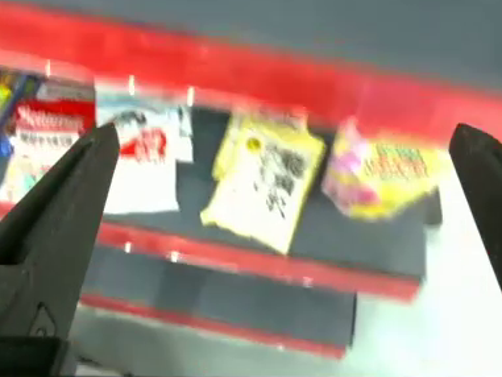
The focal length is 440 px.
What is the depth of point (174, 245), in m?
0.652
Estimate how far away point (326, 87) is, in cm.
26.3
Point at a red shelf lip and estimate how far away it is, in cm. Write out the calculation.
Location: (79, 48)
Edges: (243, 104), (254, 48)
Size in pixels = sqrt((254 - 243)^2 + (104 - 48)^2) = 57 px
Physical size: about 3.6 cm
Distance = focal length * physical size / size in pixels = 440 * 3.6 / 57 = 27.8 cm
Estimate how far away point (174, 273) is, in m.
0.999
